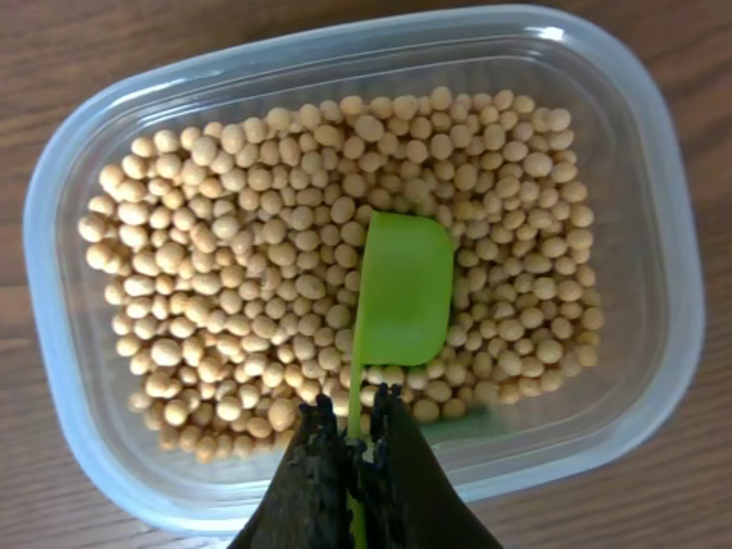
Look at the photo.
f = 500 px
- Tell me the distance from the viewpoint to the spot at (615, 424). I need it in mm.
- I'd say 123 millimetres.
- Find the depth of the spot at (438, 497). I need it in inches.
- It's roughly 2.5 inches from the lens.
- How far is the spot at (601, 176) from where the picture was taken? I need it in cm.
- It's roughly 13.8 centimetres from the lens.
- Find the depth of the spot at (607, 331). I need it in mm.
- Depth: 142 millimetres.
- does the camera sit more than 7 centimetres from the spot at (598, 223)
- yes
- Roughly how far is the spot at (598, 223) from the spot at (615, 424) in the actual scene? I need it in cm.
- Approximately 5.5 centimetres.
